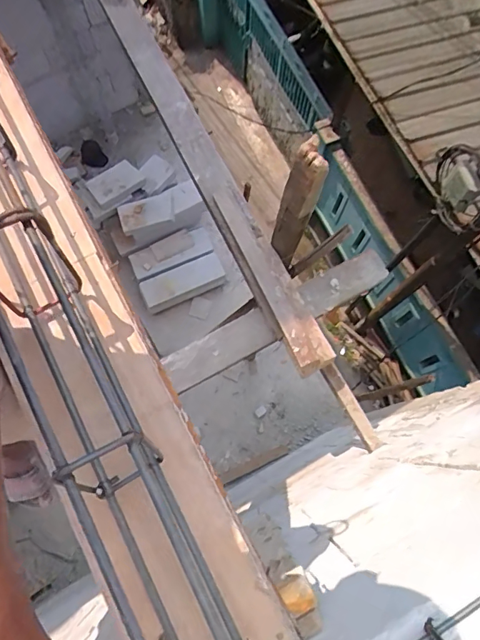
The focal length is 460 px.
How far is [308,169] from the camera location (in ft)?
3.207

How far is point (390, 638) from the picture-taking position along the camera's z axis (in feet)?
1.460

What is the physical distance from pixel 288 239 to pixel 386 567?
919 millimetres

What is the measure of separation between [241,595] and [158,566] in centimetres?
8.8

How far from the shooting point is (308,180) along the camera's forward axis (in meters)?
1.019

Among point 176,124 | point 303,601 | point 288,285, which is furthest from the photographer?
point 176,124

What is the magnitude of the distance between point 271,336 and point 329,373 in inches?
9.28

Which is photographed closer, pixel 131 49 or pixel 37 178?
pixel 37 178

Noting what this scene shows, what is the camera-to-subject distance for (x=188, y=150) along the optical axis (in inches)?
60.70

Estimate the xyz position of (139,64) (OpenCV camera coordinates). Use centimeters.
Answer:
(-35.2, -89.5, 162.4)

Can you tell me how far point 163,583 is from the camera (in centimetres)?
46.5

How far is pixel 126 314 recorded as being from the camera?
1.767 ft

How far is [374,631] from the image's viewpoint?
0.460m

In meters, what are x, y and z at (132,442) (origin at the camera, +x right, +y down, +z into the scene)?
(-0.083, 0.094, 0.356)

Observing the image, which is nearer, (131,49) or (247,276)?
(247,276)

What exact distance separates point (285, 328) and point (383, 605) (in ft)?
2.818

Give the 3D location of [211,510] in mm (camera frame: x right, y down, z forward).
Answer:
(-30, 199, 486)

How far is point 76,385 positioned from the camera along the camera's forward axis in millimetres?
518

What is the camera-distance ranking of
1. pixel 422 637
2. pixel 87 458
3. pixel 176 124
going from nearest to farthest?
1. pixel 87 458
2. pixel 422 637
3. pixel 176 124

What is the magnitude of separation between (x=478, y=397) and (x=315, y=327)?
1.618 ft

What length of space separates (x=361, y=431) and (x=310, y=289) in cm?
47.5

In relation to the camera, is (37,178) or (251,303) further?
(251,303)

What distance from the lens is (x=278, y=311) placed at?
4.321 ft
